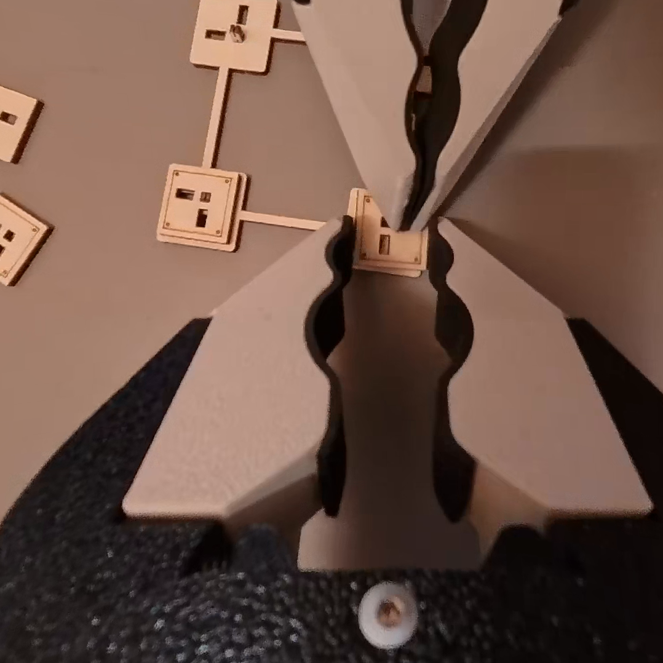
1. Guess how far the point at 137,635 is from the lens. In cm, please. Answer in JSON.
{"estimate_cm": 5.5}
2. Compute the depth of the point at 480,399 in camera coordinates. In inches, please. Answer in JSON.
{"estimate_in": 3.1}
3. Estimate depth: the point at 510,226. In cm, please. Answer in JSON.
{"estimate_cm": 14.6}
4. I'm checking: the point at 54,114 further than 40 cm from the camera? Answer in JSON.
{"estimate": false}
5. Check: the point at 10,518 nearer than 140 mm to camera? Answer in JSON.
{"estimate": true}
